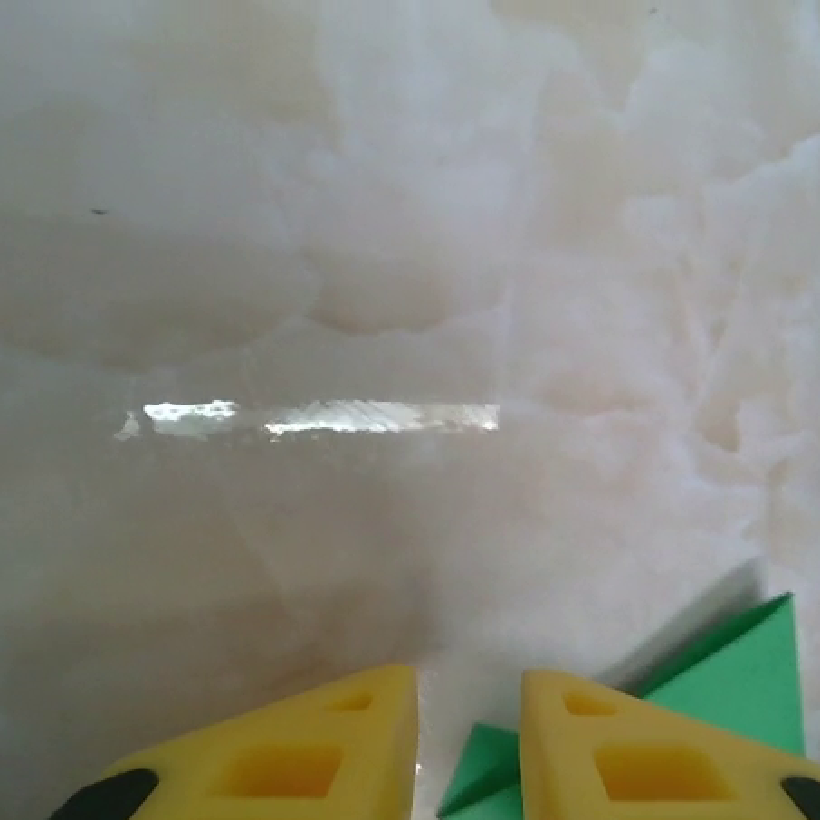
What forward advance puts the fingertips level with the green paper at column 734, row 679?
3.0 cm.
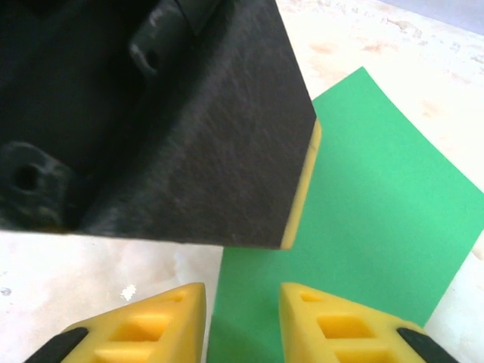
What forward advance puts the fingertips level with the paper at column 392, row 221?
6.2 cm.
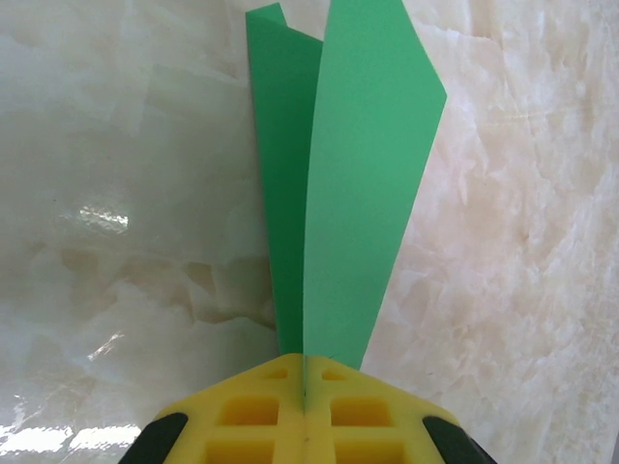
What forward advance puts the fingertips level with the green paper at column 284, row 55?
7.9 cm.
